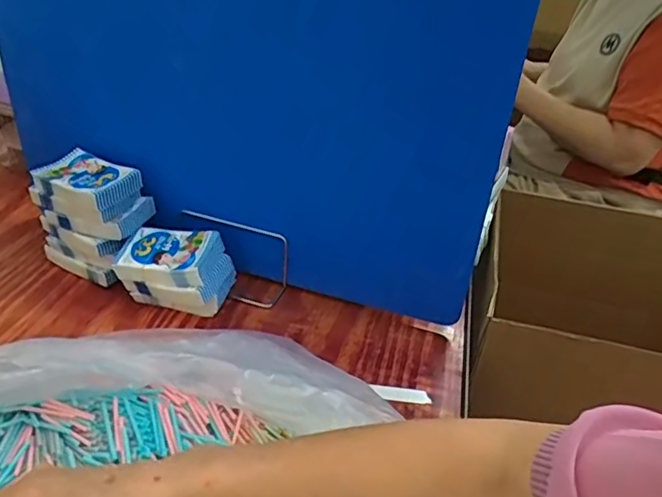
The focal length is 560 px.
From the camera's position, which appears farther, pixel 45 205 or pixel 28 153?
pixel 28 153

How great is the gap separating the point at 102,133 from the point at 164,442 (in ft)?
1.383

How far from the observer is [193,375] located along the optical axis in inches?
17.36

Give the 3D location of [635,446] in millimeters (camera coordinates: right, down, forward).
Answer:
(156, 102, 288)

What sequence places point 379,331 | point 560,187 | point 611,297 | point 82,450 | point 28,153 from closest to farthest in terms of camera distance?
1. point 82,450
2. point 379,331
3. point 28,153
4. point 611,297
5. point 560,187

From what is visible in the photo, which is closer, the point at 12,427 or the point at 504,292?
the point at 12,427

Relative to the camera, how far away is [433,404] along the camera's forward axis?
0.573 meters

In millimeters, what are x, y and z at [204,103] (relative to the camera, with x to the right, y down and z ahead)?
(-140, -161, 625)

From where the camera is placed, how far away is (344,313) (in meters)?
0.683

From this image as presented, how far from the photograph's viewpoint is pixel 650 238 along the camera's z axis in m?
0.862

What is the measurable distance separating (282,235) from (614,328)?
667 millimetres

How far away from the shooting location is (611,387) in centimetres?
61.1

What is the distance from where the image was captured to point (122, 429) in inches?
18.52

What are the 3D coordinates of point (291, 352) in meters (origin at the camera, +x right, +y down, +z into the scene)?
(-0.037, 0.097, 0.523)

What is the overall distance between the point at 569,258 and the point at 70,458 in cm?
80.4

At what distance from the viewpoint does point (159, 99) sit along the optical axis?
2.147 feet

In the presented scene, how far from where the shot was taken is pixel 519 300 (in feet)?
3.404

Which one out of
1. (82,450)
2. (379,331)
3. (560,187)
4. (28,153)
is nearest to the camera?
(82,450)

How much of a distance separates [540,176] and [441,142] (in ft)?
2.201

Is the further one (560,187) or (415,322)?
(560,187)

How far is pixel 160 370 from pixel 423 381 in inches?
11.27

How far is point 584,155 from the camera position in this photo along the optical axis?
103.6 centimetres

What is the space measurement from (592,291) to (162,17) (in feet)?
2.617
